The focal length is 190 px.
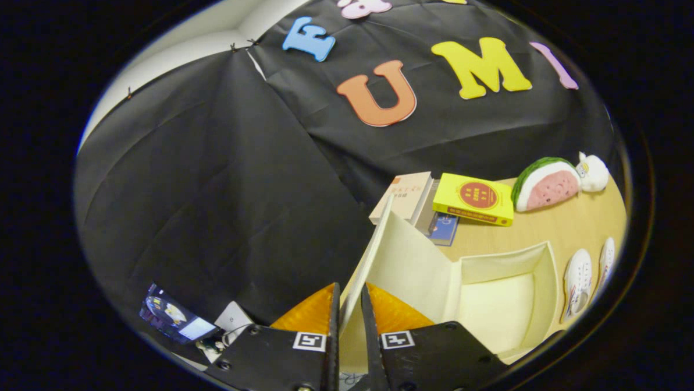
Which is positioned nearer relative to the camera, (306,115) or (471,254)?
(471,254)

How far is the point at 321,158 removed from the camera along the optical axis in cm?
96.8

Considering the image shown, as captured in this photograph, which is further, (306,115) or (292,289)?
(306,115)

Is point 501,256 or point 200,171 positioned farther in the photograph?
point 200,171

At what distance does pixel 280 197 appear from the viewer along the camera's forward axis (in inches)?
32.11

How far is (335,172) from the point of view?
102.5 cm

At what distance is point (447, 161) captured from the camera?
28.84 inches

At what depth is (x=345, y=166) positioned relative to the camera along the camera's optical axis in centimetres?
101.3

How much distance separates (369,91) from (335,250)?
91.7 centimetres

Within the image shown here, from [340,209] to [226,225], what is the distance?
1.931 feet

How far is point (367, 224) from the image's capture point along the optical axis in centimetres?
111.6

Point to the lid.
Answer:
[410, 261]

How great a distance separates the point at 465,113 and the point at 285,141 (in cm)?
82.1

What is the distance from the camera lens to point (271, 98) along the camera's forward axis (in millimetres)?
806

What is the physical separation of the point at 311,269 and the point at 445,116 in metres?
1.009

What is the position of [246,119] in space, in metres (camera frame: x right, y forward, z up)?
(-0.478, 0.727, 0.413)

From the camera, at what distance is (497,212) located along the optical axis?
1.375 feet

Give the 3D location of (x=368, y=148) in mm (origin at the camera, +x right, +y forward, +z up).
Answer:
(104, 894, 266)
